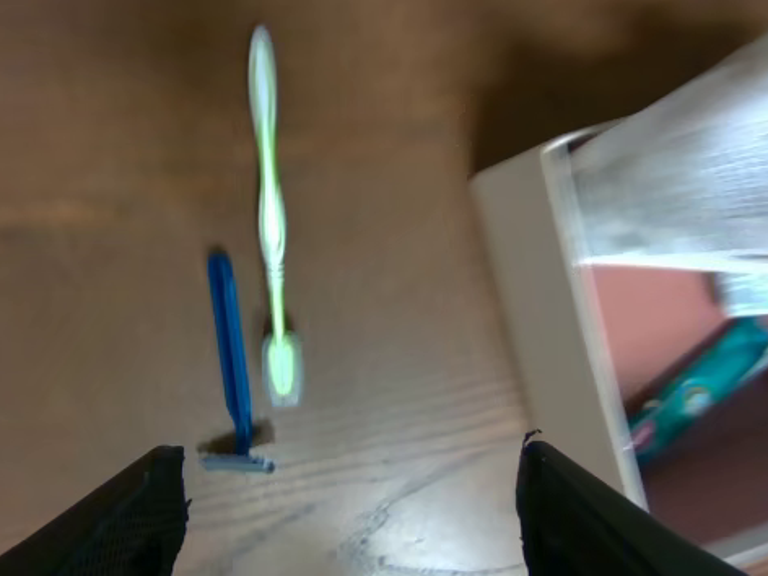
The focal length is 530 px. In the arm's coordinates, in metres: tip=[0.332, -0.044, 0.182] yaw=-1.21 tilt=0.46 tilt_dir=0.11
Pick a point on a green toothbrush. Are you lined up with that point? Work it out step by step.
Green toothbrush: pixel (280, 350)
Where the gripper would land: (295, 341)
Error right in the picture ≈ -0.007 m
Error up in the picture ≈ -0.005 m
Picture right, in the arm's axes = (cos(yaw), sin(yaw)) = (cos(-1.21), sin(-1.21)) = (0.353, -0.936)
Picture up, in the arm's axes = (-sin(yaw), cos(yaw)) = (0.936, 0.353)
Move = error right × picture right + error up × picture up = -0.007 × (0.353, -0.936) + (-0.005) × (0.936, 0.353) = (-0.007, 0.005) m
New position = tip + move = (0.332, -0.044) + (-0.007, 0.005) = (0.325, -0.039) m
Length of the move = √((-0.007)² + 0.005²) = 0.009 m
Lined up (within 0.02 m)? 0.009 < 0.02, so yes
